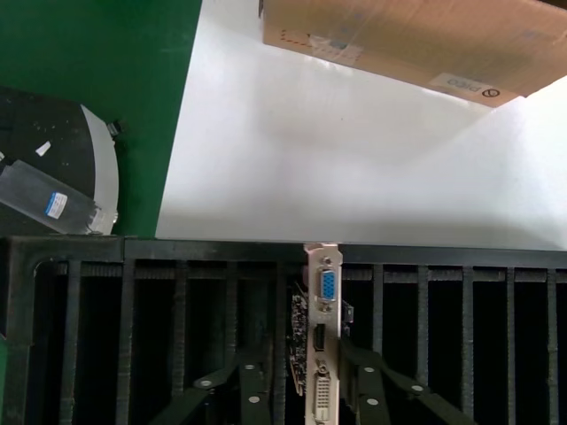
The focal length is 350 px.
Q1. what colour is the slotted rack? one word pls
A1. Black

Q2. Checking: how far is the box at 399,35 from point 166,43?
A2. 86.0 cm.

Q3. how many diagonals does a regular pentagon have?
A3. five diagonals

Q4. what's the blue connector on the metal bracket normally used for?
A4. connecting a monitor

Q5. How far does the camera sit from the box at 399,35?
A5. 33.0 cm.

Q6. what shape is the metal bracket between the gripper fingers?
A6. It's a long, narrow, flat strip.

